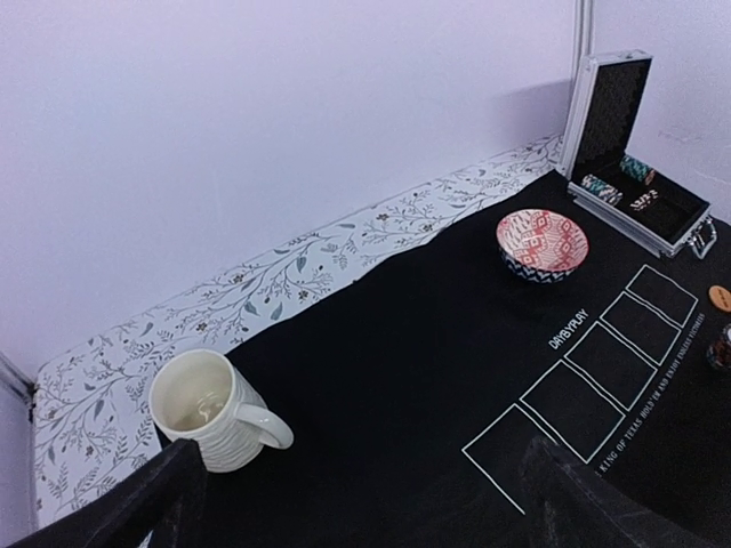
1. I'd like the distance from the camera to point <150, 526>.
About 6.4 cm
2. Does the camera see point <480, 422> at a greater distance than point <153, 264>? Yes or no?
No
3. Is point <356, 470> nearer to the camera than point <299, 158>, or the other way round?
Point <356, 470>
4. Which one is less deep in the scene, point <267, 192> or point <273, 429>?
Point <273, 429>
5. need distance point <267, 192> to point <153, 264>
About 19.0 cm
